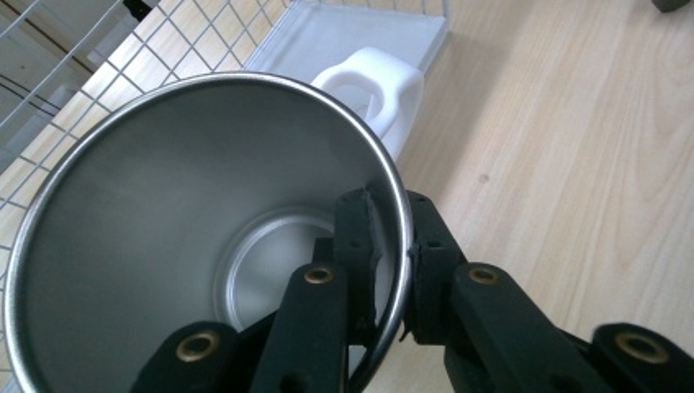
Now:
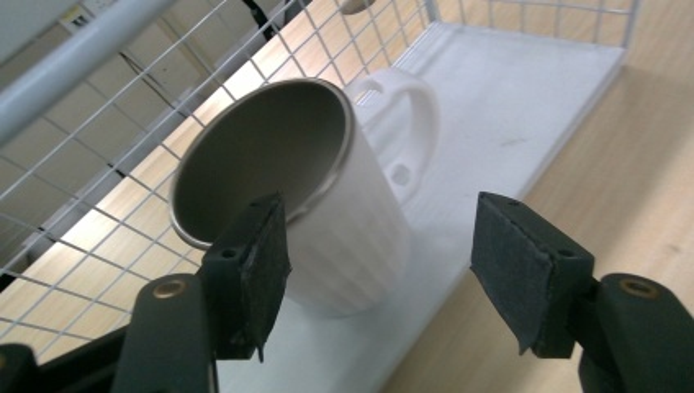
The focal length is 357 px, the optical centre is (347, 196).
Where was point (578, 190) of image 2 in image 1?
[420, 141]
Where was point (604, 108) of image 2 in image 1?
[437, 70]
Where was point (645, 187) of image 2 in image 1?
[466, 132]
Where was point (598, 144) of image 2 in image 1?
[433, 101]
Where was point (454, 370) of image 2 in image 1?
hidden
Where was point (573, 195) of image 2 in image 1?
[416, 146]
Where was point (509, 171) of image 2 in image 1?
hidden
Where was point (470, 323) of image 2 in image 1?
hidden
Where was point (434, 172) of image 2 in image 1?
hidden
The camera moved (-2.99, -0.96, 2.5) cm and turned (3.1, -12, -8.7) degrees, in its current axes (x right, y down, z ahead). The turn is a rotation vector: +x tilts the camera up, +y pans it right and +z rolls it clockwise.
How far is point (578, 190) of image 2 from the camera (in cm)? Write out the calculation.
Match in image 1: (420, 141)
Lens distortion: small
With the camera's turn undone = (420, 141) rotated by (-3.1, 12, 8.7) degrees = (508, 176)
Parallax in x = 508 - 578 = -70 px
Pixels from centre = 508 - 347 = 161 px
Depth = (focal length * move right - pixels from centre * move ahead) / parallax = (357 * (-2.99) - 161 * 2.5) / (-70) = (-1067.43 - 402.5) / (-70) = -1469.93 / (-70) = 21.0 cm
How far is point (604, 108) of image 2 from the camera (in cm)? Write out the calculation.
Match in image 1: (437, 70)
Lens distortion: small
With the camera's turn undone = (437, 70) rotated by (-3.1, 12, 8.7) degrees = (538, 104)
Parallax in x = 538 - 604 = -66 px
Pixels from centre = 538 - 347 = 191 px
Depth = (focal length * move right - pixels from centre * move ahead) / parallax = (357 * (-2.99) - 191 * 2.5) / (-66) = (-1067.43 - 477.5) / (-66) = -1544.93 / (-66) = 23.4 cm
